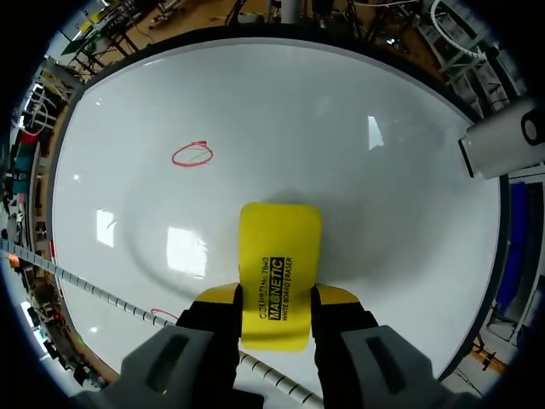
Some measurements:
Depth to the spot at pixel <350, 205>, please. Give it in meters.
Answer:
0.131 meters
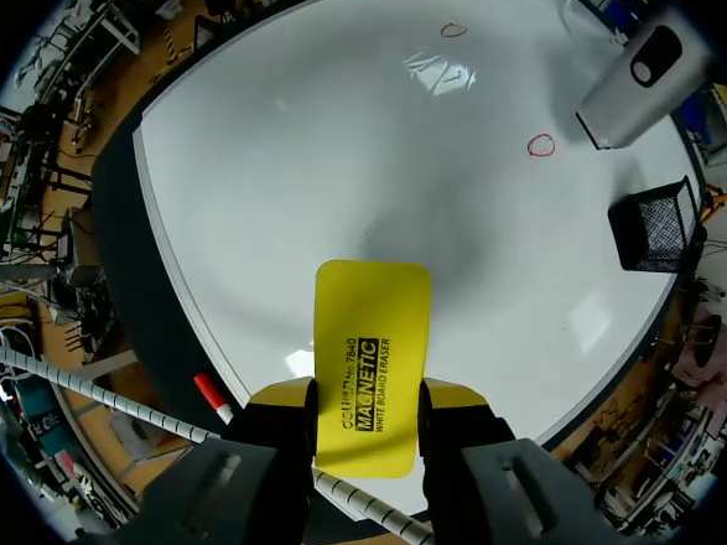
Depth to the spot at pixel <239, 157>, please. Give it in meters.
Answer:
0.194 meters
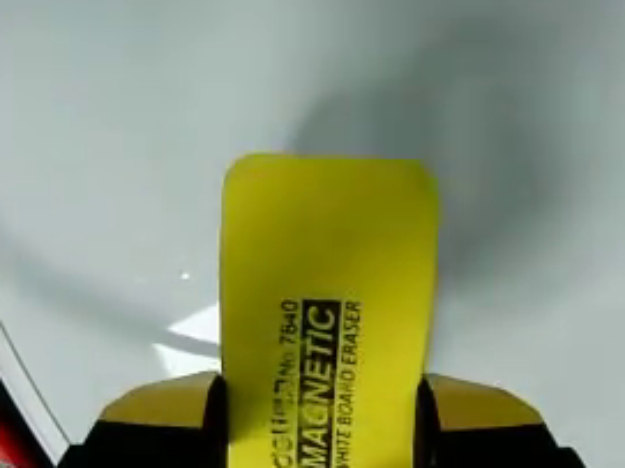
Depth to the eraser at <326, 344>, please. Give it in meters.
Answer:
0.099 meters
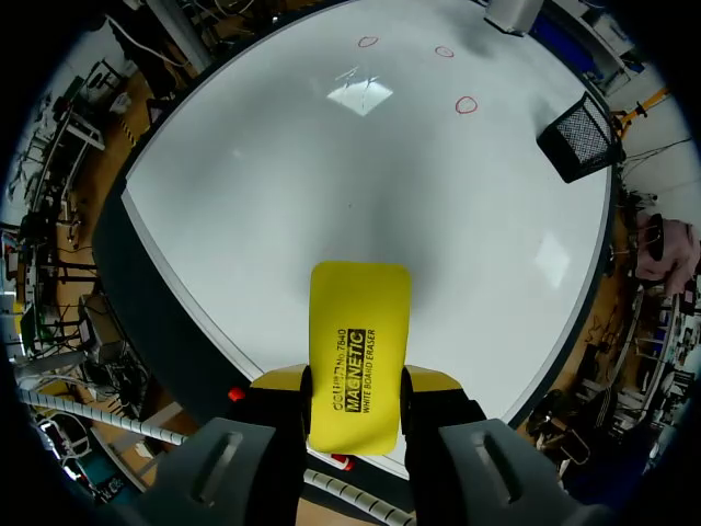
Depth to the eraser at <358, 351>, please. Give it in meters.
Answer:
0.096 meters
